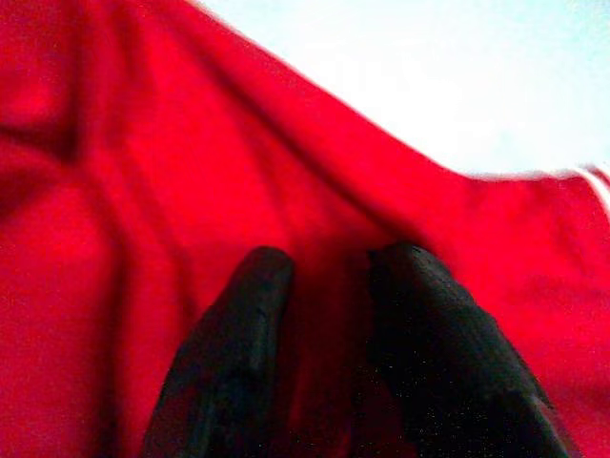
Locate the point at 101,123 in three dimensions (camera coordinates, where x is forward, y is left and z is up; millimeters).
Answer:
(105, 56, 29)

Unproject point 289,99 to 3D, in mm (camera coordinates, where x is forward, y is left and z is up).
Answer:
(111, 4, 37)

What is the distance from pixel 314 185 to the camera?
0.106 m

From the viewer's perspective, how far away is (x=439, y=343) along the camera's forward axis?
61 mm

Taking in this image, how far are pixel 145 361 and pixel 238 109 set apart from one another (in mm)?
72

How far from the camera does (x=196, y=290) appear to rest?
0.313ft

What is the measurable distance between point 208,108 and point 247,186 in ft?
0.090

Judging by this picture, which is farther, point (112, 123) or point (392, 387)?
point (112, 123)

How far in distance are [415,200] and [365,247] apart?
0.018 meters

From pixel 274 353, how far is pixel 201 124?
2.89 inches

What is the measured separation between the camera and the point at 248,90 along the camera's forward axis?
11.2 centimetres

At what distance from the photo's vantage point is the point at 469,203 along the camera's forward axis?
0.340ft

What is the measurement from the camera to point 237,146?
0.109 metres

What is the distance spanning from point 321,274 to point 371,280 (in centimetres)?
1.6

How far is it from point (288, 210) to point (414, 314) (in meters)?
0.048

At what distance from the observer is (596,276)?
10.0 centimetres

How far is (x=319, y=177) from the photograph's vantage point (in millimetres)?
105

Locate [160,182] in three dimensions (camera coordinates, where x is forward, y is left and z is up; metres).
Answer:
(0.104, 0.039, 0.012)

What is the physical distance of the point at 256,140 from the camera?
0.110 m

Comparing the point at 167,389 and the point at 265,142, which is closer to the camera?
the point at 167,389

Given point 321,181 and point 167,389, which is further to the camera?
point 321,181
